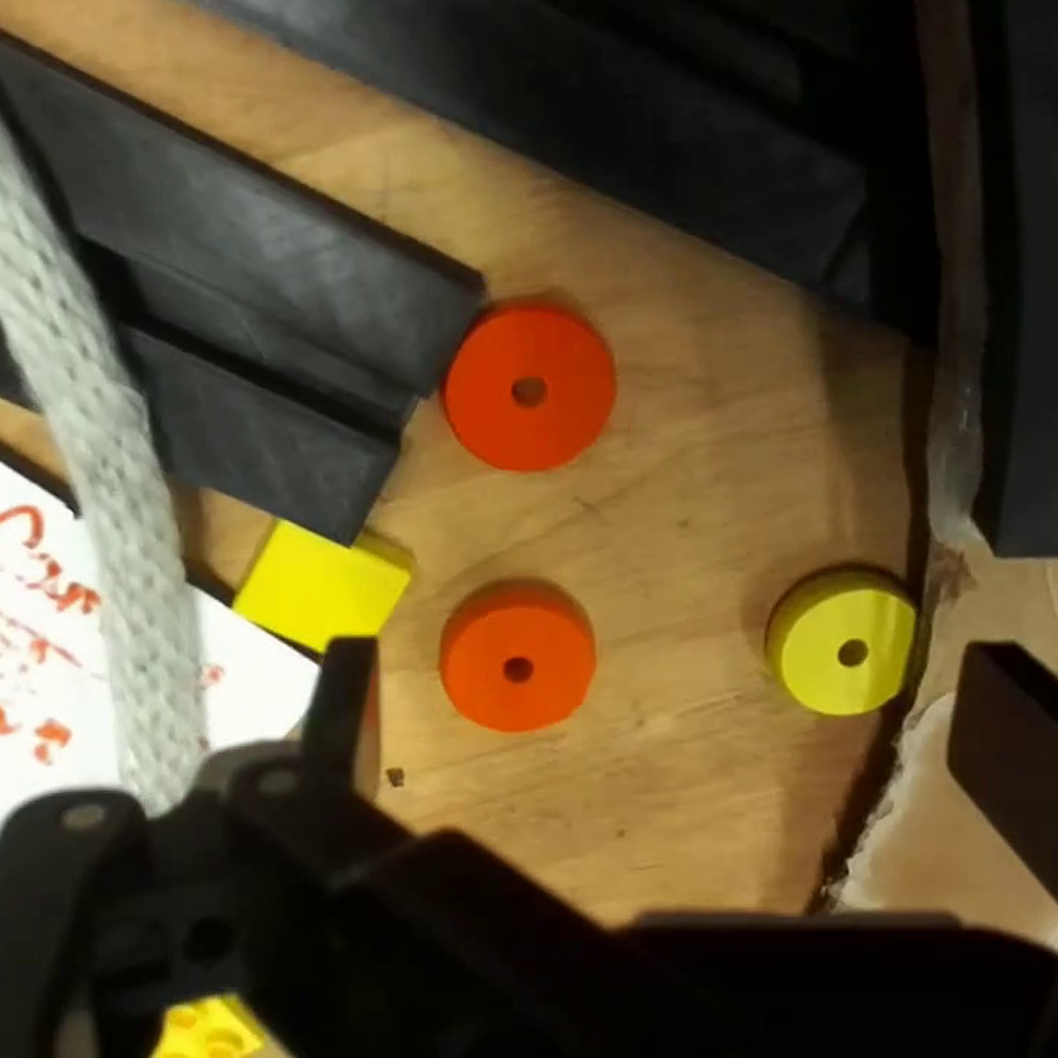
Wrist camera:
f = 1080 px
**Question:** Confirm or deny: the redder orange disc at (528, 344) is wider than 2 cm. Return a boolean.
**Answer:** True

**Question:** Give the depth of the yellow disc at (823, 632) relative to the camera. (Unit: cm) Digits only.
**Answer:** 25.3

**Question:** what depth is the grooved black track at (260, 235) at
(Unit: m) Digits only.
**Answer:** 0.205

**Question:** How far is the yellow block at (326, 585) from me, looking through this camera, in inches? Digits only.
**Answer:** 9.4

